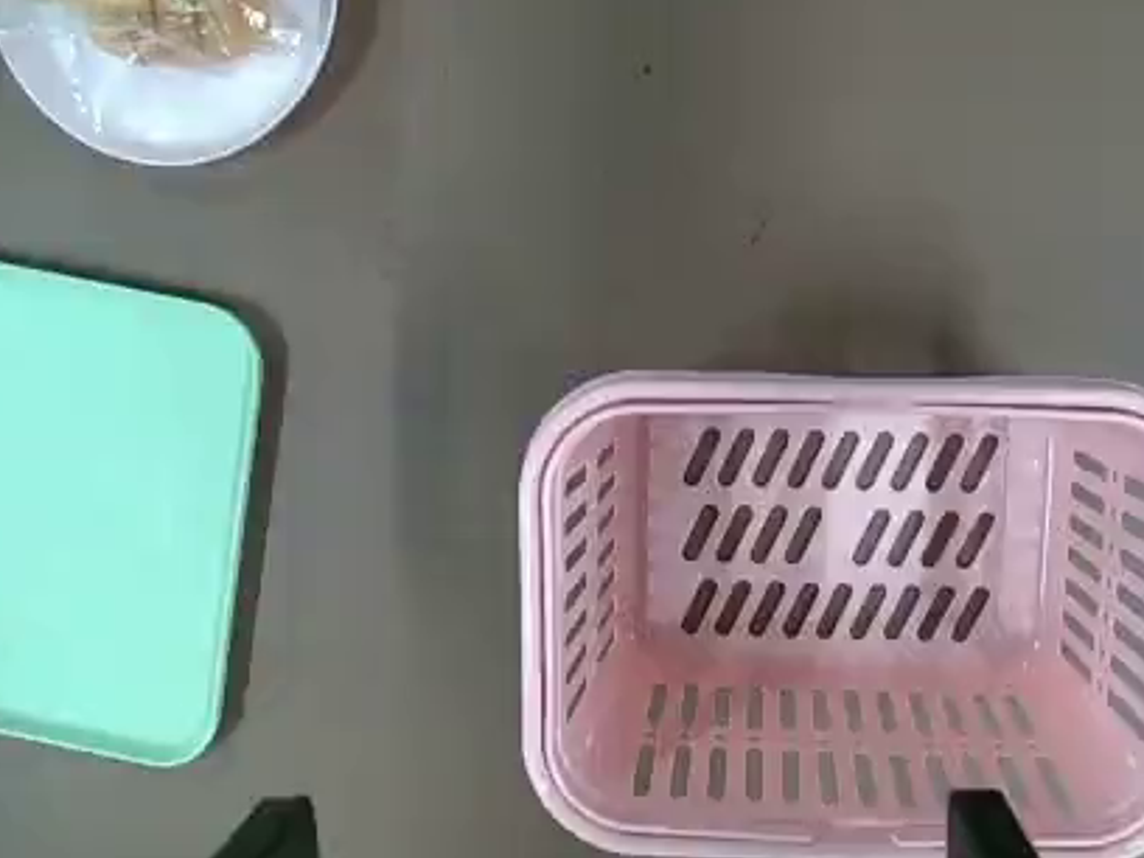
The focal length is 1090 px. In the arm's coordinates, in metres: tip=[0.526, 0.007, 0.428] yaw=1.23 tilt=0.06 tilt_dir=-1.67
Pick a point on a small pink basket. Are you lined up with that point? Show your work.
Small pink basket: at (576, 587)
Where the gripper would land: (734, 419)
Gap right in the image ~ -0.067 m
Gap up in the image ~ -0.061 m
Image right, in the arm's axes = (cos(yaw), sin(yaw)) = (cos(1.23), sin(1.23)) = (0.334, 0.942)
Image up, in the arm's axes = (-sin(yaw), cos(yaw)) = (-0.942, 0.334)
Move = gap right * image right + gap up * image up = -0.067 * (0.334, 0.942) + (-0.061) * (-0.942, 0.334) = (0.035, -0.083) m
New position = tip + move = (0.526, 0.007) + (0.035, -0.083) = (0.561, -0.076) m
Distance to move = sqrt(0.035**2 + (-0.083)**2) = 0.090 m
Lined up (within 0.02 m)? 0.090 >= 0.02, so no
